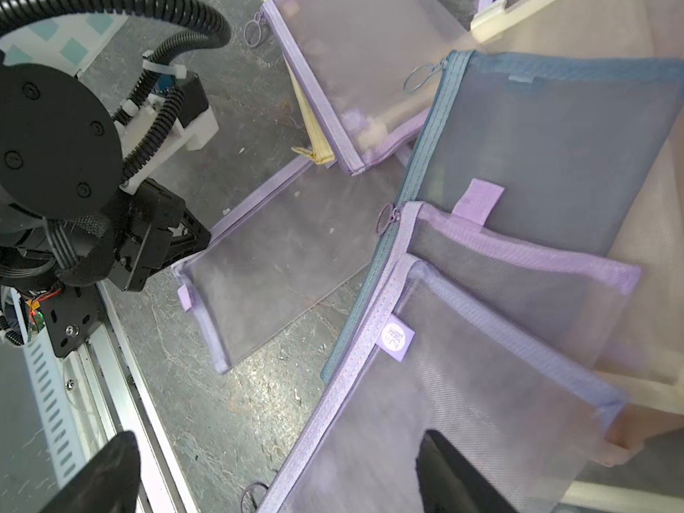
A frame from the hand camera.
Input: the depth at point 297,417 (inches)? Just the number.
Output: 11.0
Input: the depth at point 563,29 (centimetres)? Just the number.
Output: 25.1
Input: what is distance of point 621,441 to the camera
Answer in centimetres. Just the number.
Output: 19.6
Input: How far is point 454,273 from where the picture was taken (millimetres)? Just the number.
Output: 236
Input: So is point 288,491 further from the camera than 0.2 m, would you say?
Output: yes
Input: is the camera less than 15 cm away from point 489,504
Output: yes
